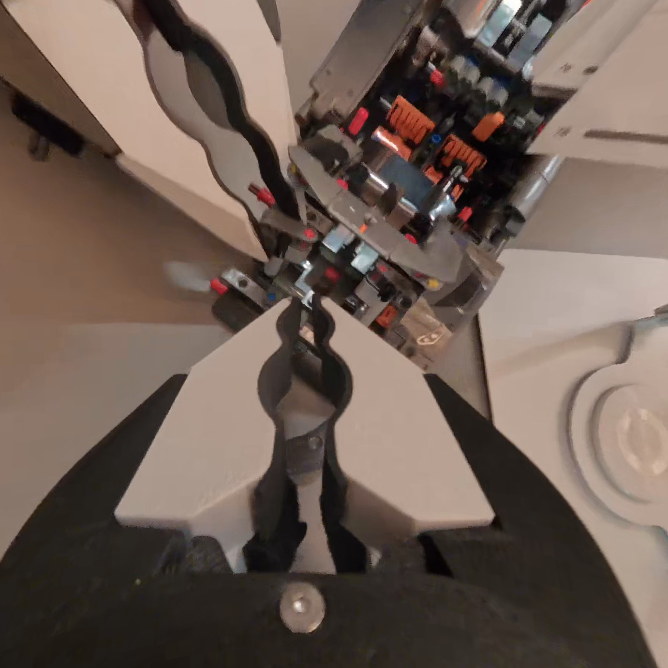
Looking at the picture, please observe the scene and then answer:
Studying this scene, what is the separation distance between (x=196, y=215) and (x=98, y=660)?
5.04 inches

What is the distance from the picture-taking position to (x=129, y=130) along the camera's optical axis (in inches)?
4.55

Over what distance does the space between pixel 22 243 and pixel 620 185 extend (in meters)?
0.36

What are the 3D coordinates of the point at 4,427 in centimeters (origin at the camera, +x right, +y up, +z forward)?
(-13.7, -3.9, 15.1)

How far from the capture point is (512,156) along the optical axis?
0.671ft

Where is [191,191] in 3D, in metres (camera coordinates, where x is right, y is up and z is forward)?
(-0.050, 0.049, 0.131)

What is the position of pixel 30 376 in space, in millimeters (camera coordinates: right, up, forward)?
(-131, -18, 158)

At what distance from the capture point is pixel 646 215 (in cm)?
28.4

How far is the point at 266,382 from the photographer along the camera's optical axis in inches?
3.68

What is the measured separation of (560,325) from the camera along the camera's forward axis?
0.24 m

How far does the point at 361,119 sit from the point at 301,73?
0.09 metres

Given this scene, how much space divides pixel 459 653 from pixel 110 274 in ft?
0.62

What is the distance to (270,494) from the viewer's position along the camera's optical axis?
7.0cm

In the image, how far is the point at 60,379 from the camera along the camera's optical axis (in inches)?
6.33

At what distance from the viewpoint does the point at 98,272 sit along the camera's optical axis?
176mm

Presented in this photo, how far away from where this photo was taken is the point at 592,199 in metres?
0.27

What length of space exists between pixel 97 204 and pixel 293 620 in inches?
7.90
